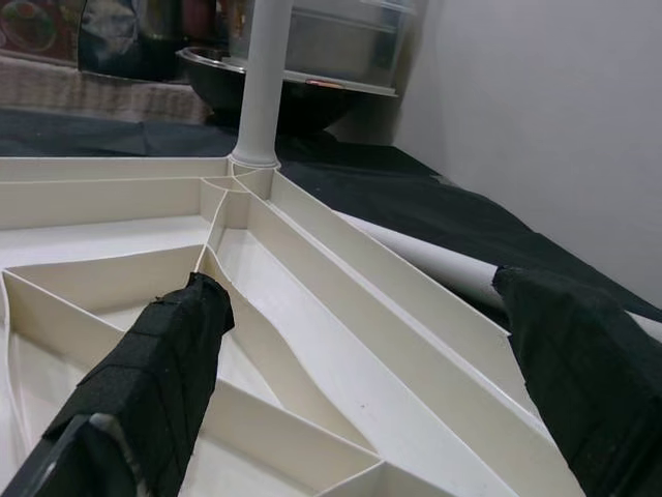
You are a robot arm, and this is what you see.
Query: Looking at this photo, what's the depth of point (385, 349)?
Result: Around 25.0 cm.
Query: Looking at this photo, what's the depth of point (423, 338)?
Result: Around 23.6 cm.
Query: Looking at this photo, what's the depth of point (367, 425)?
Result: Around 19.9 cm.
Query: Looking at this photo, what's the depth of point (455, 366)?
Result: Around 22.4 cm.
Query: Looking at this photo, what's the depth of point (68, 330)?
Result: Around 18.7 cm.
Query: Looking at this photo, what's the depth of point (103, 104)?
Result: Around 92.1 cm.
